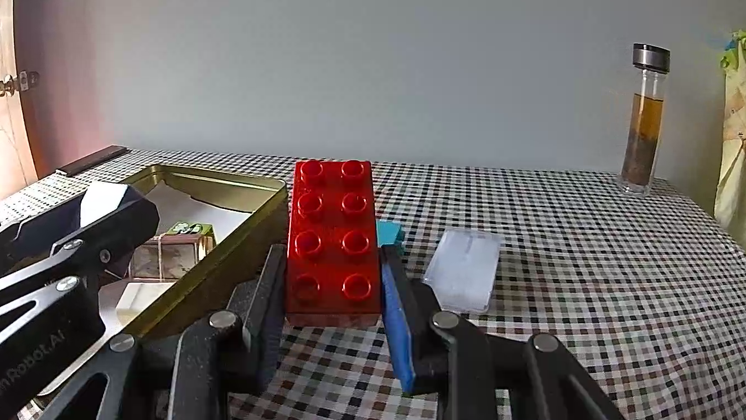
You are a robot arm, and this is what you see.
Input: Judging by the image, how wide do you think the red studded brick is?
Output: 0.030 metres
Input: From the camera's point of view, is the red studded brick or the tin farther away?
Output: the tin
Input: depth from camera for the checkered tablecloth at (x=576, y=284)
Output: 0.216 metres
Input: how far away is the checkered tablecloth from the tin at (x=241, y=232)
Output: 0.278 metres
